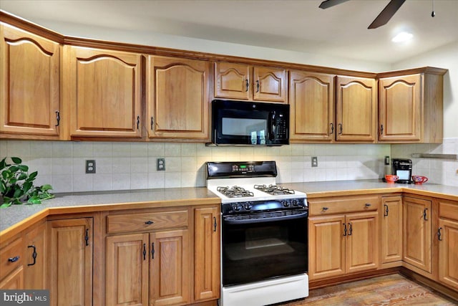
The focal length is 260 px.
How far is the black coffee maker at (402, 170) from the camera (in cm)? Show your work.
Edge pixels: (402, 158), (402, 183)
Real span ~ 28.5 cm
Span in the image = 183 - 158 = 25 px
Depth = focal length * real span / span in the image = 260 * 28.5 / 25 = 296.4 cm
